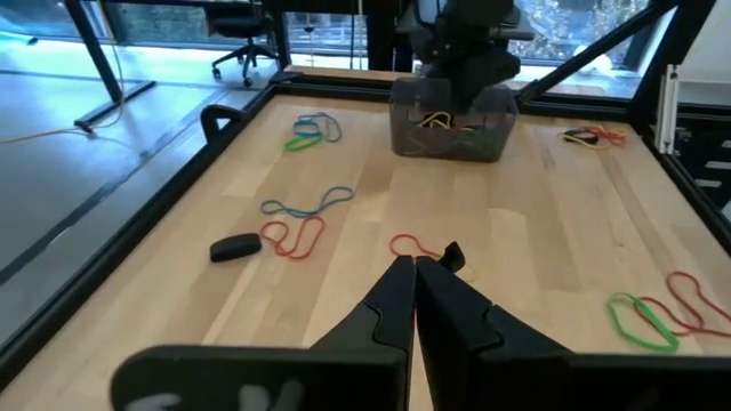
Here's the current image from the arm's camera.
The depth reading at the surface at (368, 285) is 40.5 centimetres.
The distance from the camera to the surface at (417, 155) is 59.8 centimetres.
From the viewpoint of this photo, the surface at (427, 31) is 50.6 centimetres away.
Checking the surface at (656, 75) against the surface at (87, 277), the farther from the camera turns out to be the surface at (656, 75).
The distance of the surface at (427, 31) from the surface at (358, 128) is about 21.9 centimetres.
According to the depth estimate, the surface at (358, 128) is 67.4 centimetres from the camera.
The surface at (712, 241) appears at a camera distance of 45.8 centimetres.
